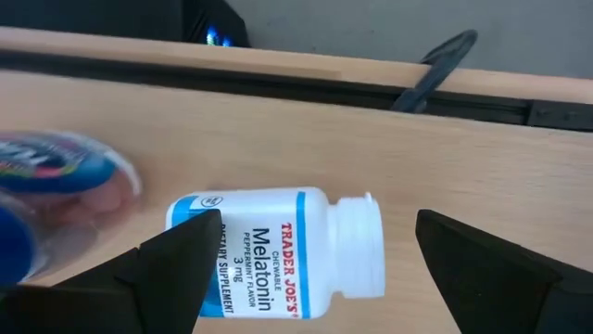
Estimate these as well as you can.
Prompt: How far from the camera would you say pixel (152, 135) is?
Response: approximately 0.153 m

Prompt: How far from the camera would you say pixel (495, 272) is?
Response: approximately 0.070 m

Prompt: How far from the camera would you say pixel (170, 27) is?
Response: approximately 0.623 m

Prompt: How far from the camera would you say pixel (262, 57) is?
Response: approximately 0.271 m

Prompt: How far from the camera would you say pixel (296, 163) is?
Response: approximately 0.145 m

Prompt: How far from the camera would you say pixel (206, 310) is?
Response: approximately 0.122 m

